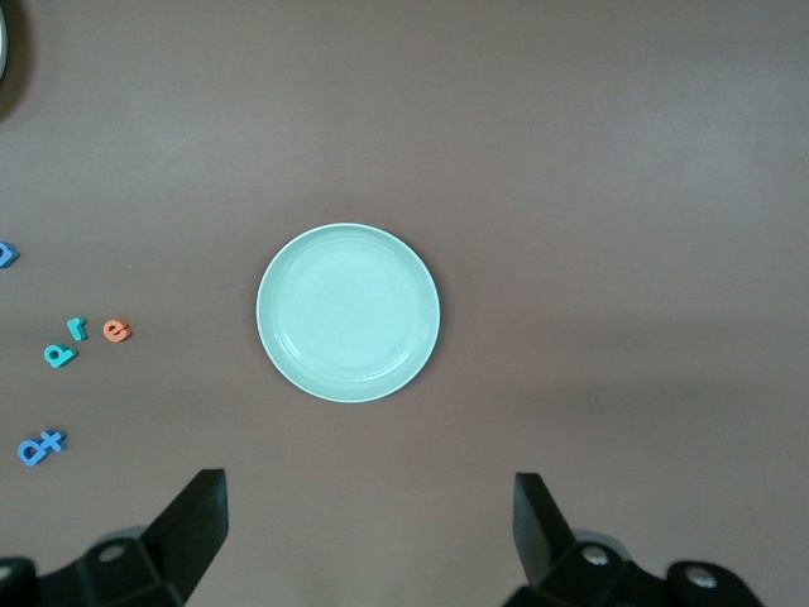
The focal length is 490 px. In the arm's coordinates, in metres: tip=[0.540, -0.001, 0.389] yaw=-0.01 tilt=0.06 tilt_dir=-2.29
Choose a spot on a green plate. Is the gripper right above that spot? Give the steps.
Green plate: at (346, 306)
Where the gripper would land: (407, 304)
Gap right in the picture: about -0.067 m
Gap up in the picture: about -0.003 m
Picture right, in the arm's axes = (cos(yaw), sin(yaw)) = (cos(-0.01), sin(-0.01)) = (1.000, -0.010)
Picture up, in the arm's axes = (-sin(yaw), cos(yaw)) = (0.010, 1.000)
Move = gap right * picture right + gap up * picture up = -0.067 * (1.000, -0.010) + (-0.003) * (0.010, 1.000) = (-0.067, -0.002) m
Target = tip + move = (0.540, -0.001) + (-0.067, -0.002) = (0.473, -0.003) m
Distance to move = sqrt((-0.067)^2 + (-0.002)^2) = 0.067 m
Lined up (within 0.02 m)? 0.067 >= 0.02, so no
